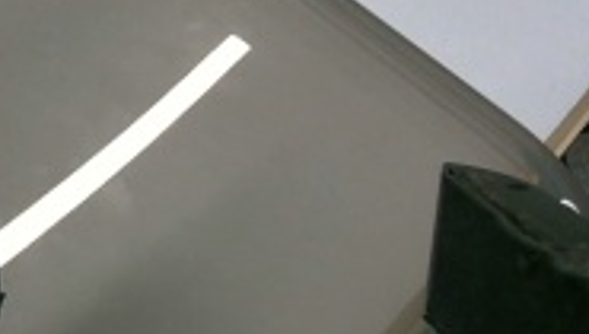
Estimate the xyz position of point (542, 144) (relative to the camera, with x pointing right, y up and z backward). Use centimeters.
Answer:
(5.9, 0.6, -18.4)

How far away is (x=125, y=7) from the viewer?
0.167m

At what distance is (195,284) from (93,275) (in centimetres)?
2.1

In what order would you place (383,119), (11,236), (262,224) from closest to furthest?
(11,236) → (262,224) → (383,119)

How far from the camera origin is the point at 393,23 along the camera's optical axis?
0.196 meters

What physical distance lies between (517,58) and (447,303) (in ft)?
0.402

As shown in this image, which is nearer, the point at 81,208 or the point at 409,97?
the point at 81,208

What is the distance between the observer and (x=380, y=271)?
0.156 meters

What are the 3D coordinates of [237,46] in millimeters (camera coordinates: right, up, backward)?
(-15, 30, -173)

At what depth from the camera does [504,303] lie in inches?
3.41

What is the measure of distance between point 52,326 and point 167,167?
1.70 inches

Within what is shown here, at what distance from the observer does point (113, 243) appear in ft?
0.451

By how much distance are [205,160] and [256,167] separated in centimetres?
1.2

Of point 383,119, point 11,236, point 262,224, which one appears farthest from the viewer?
point 383,119

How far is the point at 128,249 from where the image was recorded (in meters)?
0.138

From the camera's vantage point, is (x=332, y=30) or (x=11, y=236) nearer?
(x=11, y=236)

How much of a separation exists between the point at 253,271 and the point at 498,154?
0.073 meters

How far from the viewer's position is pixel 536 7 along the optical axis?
0.715 ft

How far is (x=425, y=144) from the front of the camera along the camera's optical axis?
178 millimetres

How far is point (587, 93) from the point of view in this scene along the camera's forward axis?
0.207 metres

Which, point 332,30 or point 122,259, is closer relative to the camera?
point 122,259

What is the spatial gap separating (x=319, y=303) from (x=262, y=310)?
1.3 centimetres

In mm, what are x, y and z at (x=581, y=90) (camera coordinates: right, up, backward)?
(76, 21, -206)
